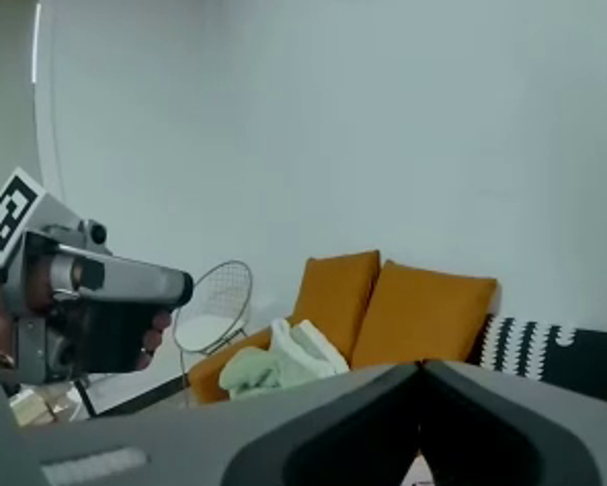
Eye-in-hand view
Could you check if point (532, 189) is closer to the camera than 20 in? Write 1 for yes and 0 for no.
0
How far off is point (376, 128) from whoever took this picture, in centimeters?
103.9 cm
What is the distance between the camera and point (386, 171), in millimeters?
1043 mm
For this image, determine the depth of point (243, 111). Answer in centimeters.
182.7 cm
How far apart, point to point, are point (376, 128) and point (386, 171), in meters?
0.161 m
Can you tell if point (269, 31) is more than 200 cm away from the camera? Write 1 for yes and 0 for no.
0
